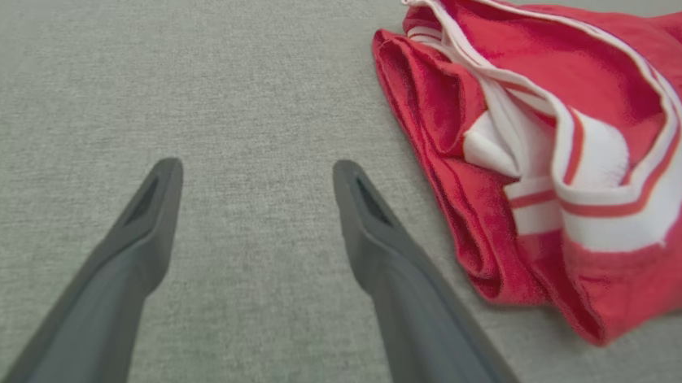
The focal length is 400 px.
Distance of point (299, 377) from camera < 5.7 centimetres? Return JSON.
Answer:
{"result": false}
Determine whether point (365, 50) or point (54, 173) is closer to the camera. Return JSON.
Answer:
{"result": "point (54, 173)"}
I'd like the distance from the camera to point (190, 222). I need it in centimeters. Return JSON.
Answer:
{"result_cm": 14.1}
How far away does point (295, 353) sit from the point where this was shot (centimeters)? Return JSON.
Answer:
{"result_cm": 12.4}
